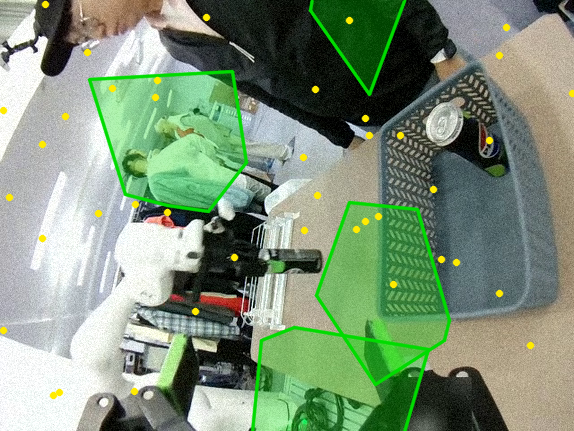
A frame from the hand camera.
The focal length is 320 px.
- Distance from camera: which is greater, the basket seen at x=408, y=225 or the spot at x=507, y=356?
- The basket seen at x=408, y=225.
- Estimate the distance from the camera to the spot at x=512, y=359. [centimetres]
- Around 32.1 cm.
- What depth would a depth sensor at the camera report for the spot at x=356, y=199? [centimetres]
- Around 78.9 cm.
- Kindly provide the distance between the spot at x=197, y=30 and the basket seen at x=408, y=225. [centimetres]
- Around 54.2 cm.
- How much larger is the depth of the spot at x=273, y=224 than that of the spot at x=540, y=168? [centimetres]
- Around 96.9 cm.
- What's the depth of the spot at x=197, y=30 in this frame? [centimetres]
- Around 55.8 cm.
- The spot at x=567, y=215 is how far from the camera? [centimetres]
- Around 29.6 cm.
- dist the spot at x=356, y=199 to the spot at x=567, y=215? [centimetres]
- Around 52.6 cm.
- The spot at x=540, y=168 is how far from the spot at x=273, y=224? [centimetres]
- Around 104.9 cm.
